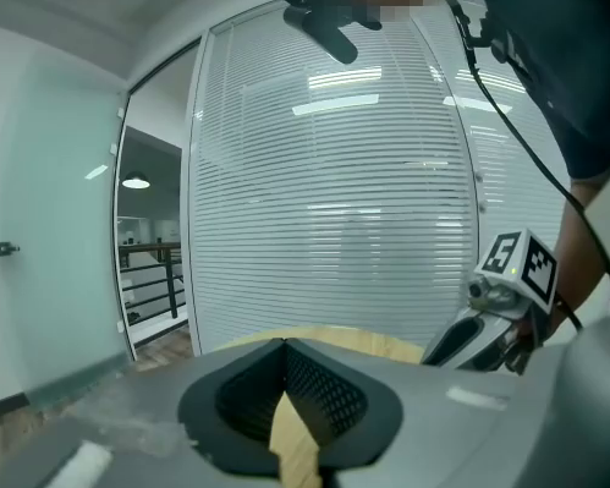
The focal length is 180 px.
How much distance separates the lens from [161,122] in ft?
4.424

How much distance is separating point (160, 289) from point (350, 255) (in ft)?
6.613

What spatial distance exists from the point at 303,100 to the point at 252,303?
778 mm

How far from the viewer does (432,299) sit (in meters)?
0.522

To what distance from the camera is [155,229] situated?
239.8 centimetres

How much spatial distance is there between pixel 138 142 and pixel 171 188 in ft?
4.877

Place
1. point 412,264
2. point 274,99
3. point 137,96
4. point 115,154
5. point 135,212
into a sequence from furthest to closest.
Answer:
point 135,212 → point 137,96 → point 115,154 → point 274,99 → point 412,264

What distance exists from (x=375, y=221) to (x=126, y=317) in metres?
1.737

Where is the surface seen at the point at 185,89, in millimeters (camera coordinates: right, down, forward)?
(-1364, -1879, 1524)

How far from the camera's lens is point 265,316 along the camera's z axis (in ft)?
2.093

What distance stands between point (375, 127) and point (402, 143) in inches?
3.93

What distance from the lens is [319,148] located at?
579 millimetres

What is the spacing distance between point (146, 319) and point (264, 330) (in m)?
1.826

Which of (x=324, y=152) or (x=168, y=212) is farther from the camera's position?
(x=168, y=212)

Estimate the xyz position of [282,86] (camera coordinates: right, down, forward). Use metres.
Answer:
(-0.066, -0.621, 0.590)

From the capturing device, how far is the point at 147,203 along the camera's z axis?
220.6cm

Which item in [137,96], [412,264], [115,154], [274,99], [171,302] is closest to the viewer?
[412,264]

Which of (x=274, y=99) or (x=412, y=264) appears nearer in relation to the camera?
(x=412, y=264)

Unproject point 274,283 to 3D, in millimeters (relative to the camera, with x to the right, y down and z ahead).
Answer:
(-104, 137, 627)

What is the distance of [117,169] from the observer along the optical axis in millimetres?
888

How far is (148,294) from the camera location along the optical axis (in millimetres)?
1444

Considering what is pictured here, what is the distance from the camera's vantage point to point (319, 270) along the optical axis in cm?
59.7
